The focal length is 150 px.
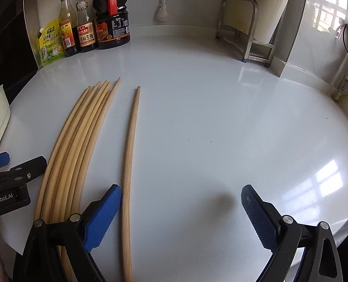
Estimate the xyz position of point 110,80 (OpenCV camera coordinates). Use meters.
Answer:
(-0.109, -0.104, 0.224)

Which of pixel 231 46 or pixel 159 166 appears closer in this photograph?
pixel 159 166

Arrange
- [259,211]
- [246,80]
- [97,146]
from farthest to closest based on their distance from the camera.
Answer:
1. [246,80]
2. [97,146]
3. [259,211]

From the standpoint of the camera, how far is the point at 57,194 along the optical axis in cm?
9.8

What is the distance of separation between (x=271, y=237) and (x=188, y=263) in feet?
0.207

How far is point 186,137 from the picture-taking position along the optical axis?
0.151 meters

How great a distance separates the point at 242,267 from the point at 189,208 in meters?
0.069

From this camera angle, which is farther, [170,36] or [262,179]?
[170,36]

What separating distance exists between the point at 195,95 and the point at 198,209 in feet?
0.473

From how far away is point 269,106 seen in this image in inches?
7.54

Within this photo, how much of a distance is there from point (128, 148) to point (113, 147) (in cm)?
1.9

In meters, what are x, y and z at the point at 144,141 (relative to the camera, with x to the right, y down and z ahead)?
(-0.030, 0.000, 0.148)

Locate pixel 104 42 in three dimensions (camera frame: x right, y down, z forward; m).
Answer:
(-0.200, -0.284, 0.327)

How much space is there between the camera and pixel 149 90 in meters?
0.200

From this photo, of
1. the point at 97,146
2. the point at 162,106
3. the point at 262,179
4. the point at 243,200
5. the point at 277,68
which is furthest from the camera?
the point at 277,68

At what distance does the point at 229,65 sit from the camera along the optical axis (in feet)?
0.877

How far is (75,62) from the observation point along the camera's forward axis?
309 millimetres

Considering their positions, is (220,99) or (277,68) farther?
(277,68)

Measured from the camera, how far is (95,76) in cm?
23.8

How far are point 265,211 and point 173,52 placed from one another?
34.0cm

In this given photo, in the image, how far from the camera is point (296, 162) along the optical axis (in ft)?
0.436

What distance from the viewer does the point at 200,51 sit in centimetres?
30.7

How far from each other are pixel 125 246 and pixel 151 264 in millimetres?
24
